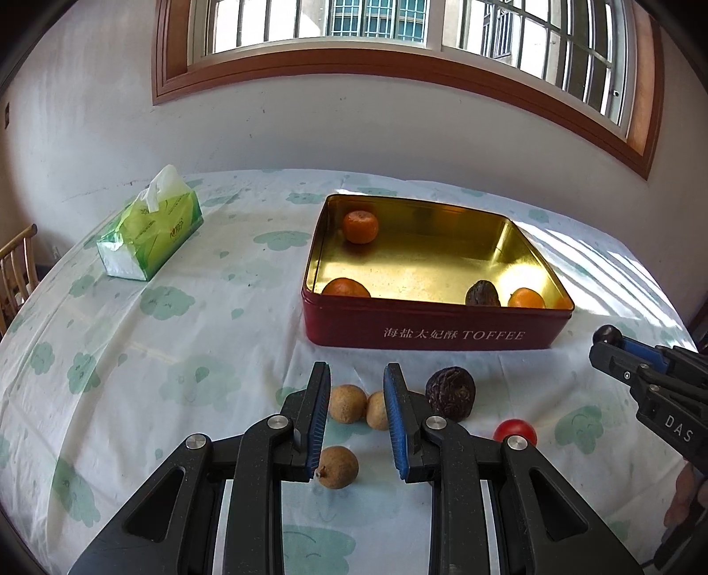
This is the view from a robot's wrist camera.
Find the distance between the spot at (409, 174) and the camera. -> 0.609 metres.
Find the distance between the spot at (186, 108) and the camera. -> 0.499 metres.
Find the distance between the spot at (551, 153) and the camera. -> 0.496 metres.
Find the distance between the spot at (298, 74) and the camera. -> 0.450 metres.
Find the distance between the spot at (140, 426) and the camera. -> 0.135 metres.
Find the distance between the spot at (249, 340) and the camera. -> 0.203 metres.
